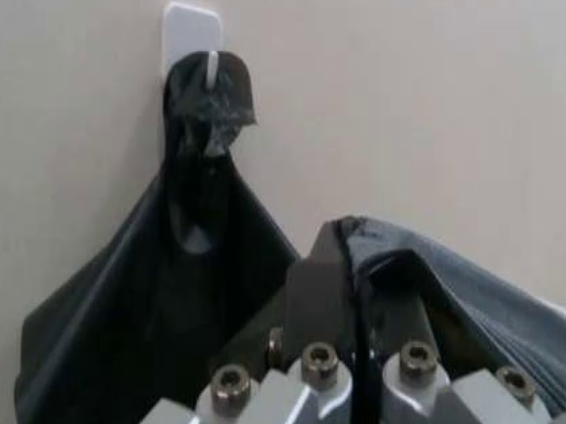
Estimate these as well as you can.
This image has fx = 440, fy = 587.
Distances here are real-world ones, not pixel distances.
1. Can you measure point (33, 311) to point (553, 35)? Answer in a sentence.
As the crow flies, point (33, 311) to point (553, 35) is 0.795 metres.
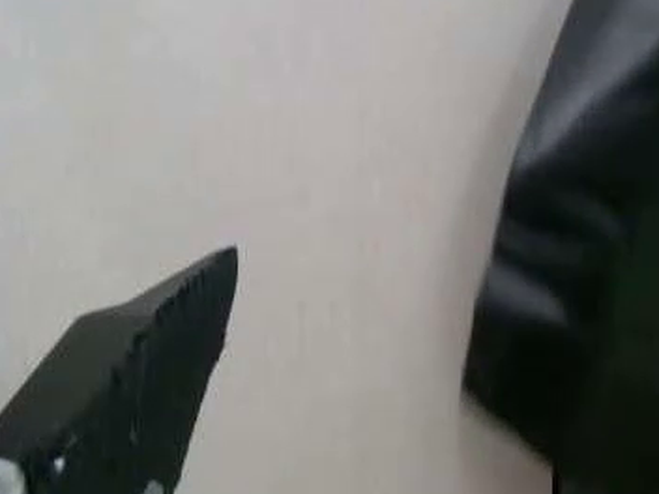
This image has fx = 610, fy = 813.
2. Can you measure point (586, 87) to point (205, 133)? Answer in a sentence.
As the crow flies, point (586, 87) to point (205, 133) is 0.258 metres.
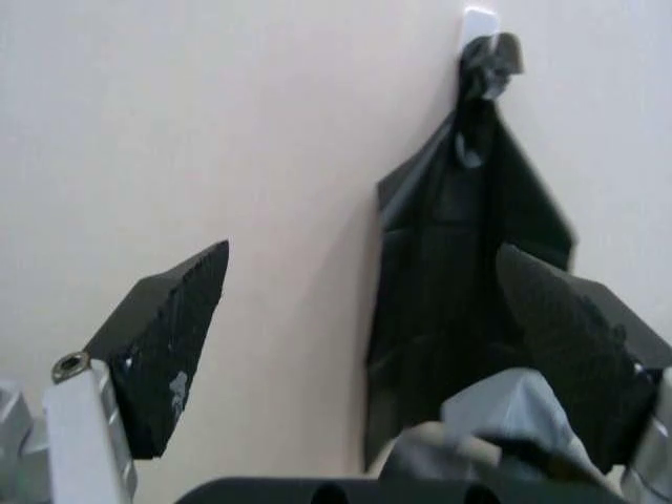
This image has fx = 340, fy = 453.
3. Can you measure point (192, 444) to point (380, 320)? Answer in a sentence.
As the crow flies, point (192, 444) to point (380, 320) is 0.276 metres.
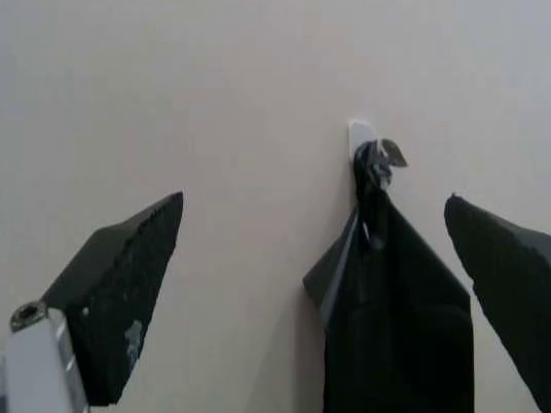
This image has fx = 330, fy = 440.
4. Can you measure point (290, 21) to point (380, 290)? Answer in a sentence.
As the crow flies, point (290, 21) to point (380, 290) is 0.316 metres.
